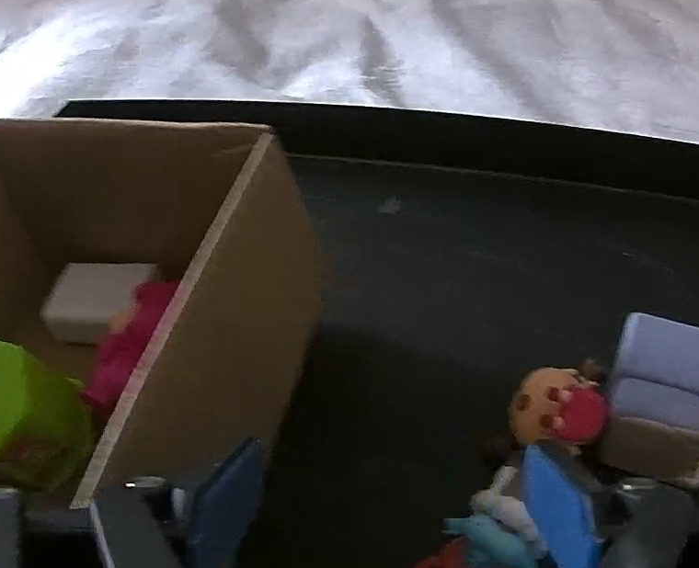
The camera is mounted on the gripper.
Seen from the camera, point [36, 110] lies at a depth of 489 mm.
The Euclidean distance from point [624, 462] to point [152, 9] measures 576 mm.
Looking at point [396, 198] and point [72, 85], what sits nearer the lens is point [396, 198].
